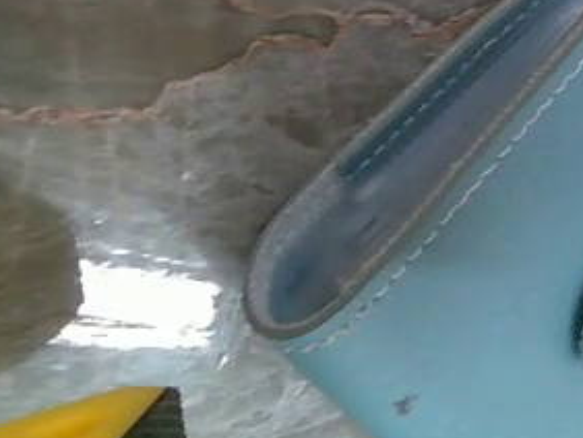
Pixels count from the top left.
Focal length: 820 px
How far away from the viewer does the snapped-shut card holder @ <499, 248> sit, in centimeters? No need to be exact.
Estimated at 11 cm.
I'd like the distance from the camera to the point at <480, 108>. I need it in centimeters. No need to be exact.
Looks like 11 cm.
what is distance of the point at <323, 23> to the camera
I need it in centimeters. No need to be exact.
Approximately 11 cm.
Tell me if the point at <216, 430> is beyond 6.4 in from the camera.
No.
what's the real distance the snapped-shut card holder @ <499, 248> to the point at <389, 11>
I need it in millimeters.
Estimated: 37 mm.
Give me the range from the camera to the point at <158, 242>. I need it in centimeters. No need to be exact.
I'd estimate 11 cm.
